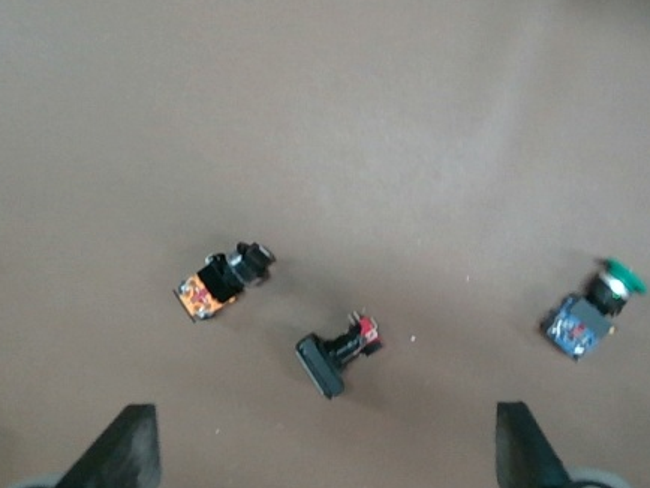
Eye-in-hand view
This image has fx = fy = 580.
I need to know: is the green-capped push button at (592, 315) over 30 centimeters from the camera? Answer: yes
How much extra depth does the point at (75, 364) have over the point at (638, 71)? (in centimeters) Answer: 8.0
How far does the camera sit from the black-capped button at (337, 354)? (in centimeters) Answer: 46.4
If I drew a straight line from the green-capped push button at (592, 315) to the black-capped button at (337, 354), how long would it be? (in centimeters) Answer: 19.7
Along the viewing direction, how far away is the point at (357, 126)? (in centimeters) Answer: 47.6
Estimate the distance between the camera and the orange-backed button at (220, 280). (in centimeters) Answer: 46.8
